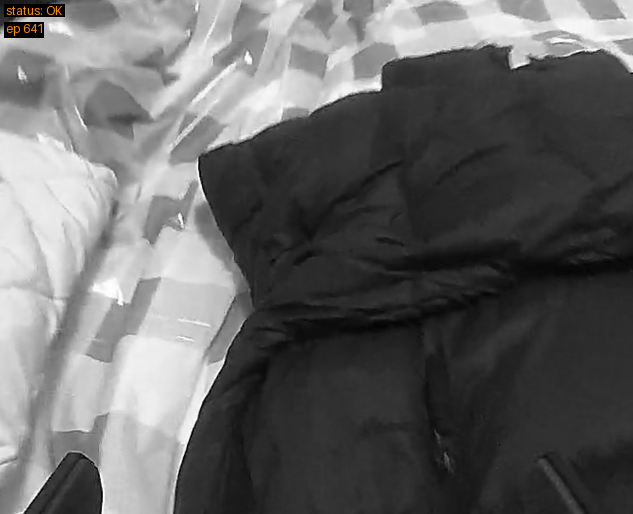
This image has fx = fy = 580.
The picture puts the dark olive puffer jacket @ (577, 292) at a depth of 26cm.
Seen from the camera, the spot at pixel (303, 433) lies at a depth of 24cm.
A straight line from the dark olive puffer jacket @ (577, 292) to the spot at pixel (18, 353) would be 28cm long.
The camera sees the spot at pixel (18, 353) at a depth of 27cm.
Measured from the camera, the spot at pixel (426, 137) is 34cm away.
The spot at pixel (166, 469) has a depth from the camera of 28cm.
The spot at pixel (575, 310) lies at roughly 25cm from the camera.
